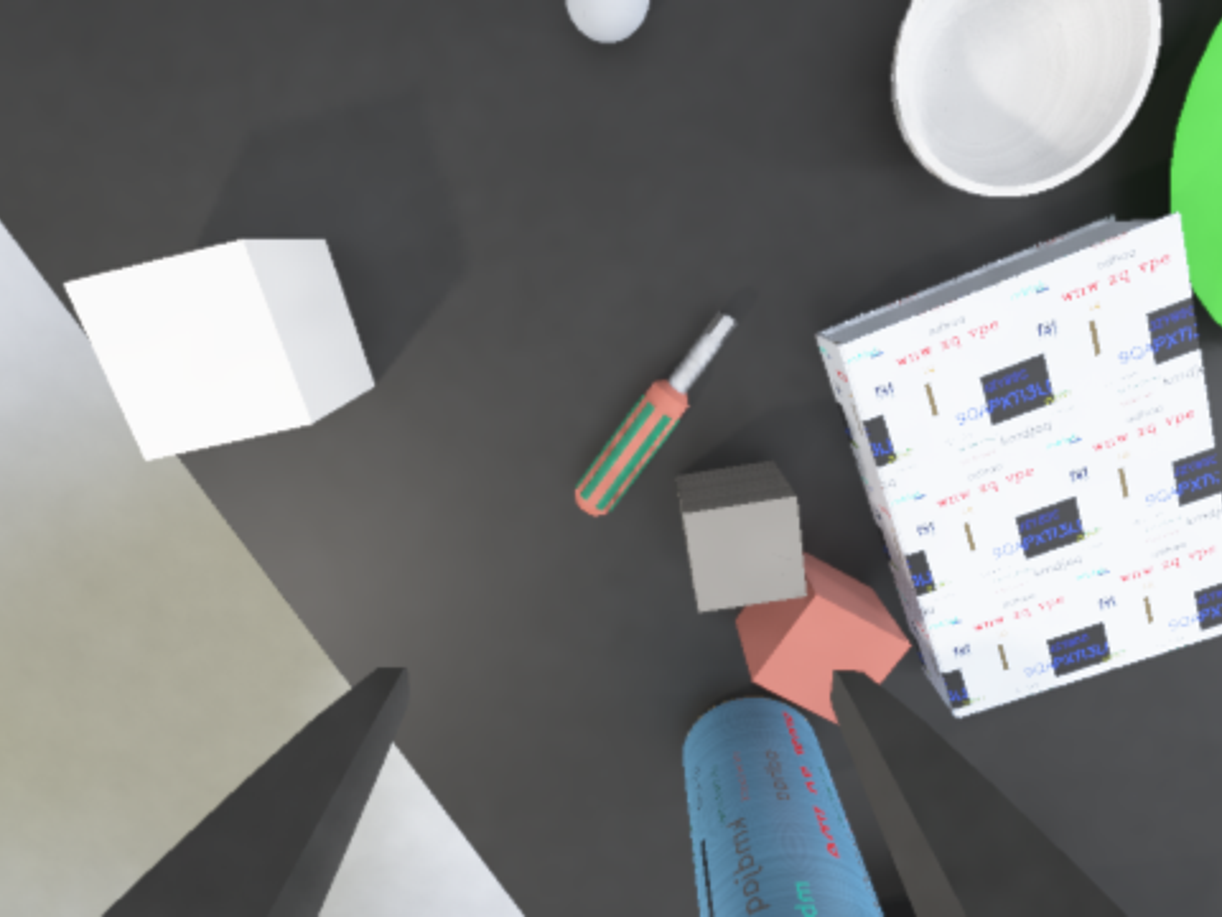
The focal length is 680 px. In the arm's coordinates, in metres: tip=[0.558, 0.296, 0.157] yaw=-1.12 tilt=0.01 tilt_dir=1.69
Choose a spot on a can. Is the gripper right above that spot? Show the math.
Can: pixel (770, 818)
Spot straight below the gripper: (623, 461)
Gap right in the picture ≈ 0.057 m
Gap up in the picture ≈ -0.123 m
Picture right, in the arm's axes = (cos(yaw), sin(yaw)) = (cos(-1.12), sin(-1.12)) = (0.436, -0.900)
Picture up, in the arm's axes = (-sin(yaw), cos(yaw)) = (0.900, 0.436)
Move = gap right · picture right + gap up · picture up = 0.057 · (0.436, -0.900) + (-0.123) · (0.900, 0.436) = (-0.086, -0.105) m
New position = tip + move = (0.558, 0.296) + (-0.086, -0.105) = (0.472, 0.191) m
Distance to move = √((-0.086)² + (-0.105)²) = 0.136 m
Lined up (within 0.02 m)? 0.136 ≥ 0.02, so no
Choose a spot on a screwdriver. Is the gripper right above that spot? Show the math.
Screwdriver: pixel (647, 426)
Spot straight below the gripper: (623, 461)
Gap right in the picture ≈ 0.009 m
Gap up in the picture ≈ 0.014 m
Picture right, in the arm's axes = (cos(yaw), sin(yaw)) = (cos(-1.12), sin(-1.12)) = (0.436, -0.900)
Picture up, in the arm's axes = (-sin(yaw), cos(yaw)) = (0.900, 0.436)
Move = gap right · picture right + gap up · picture up = 0.009 · (0.436, -0.900) + 0.014 · (0.900, 0.436) = (0.017, -0.002) m
New position = tip + move = (0.558, 0.296) + (0.017, -0.002) = (0.575, 0.294) m
Distance to move = √(0.017² + (-0.002)²) = 0.017 m
Lined up (within 0.02 m)? 0.017 < 0.02, so yes
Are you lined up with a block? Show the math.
Block: pixel (742, 536)
Spot straight below the gripper: (623, 461)
Gap right in the picture ≈ 0.045 m
Gap up in the picture ≈ -0.020 m
Picture right, in the arm's axes = (cos(yaw), sin(yaw)) = (cos(-1.12), sin(-1.12)) = (0.436, -0.900)
Picture up, in the arm's axes = (-sin(yaw), cos(yaw)) = (0.900, 0.436)
Move = gap right · picture right + gap up · picture up = 0.045 · (0.436, -0.900) + (-0.020) · (0.900, 0.436) = (0.002, -0.049) m
New position = tip + move = (0.558, 0.296) + (0.002, -0.049) = (0.560, 0.247) m
Distance to move = √(0.002² + (-0.049)²) = 0.049 m
Lined up (within 0.02 m)? 0.049 ≥ 0.02, so no
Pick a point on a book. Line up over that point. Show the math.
Book: pixel (1042, 462)
Spot straight below the gripper: (623, 461)
Gap right in the picture ≈ 0.159 m
Gap up in the picture ≈ 0.007 m
Picture right, in the arm's axes = (cos(yaw), sin(yaw)) = (cos(-1.12), sin(-1.12)) = (0.436, -0.900)
Picture up, in the arm's axes = (-sin(yaw), cos(yaw)) = (0.900, 0.436)
Move = gap right · picture right + gap up · picture up = 0.159 · (0.436, -0.900) + 0.007 · (0.900, 0.436) = (0.076, -0.140) m
New position = tip + move = (0.558, 0.296) + (0.076, -0.140) = (0.634, 0.156) m
Distance to move = √(0.076² + (-0.140)²) = 0.159 m
Lined up before moving (within 0.02 m)? 0.159 ≥ 0.02, so no
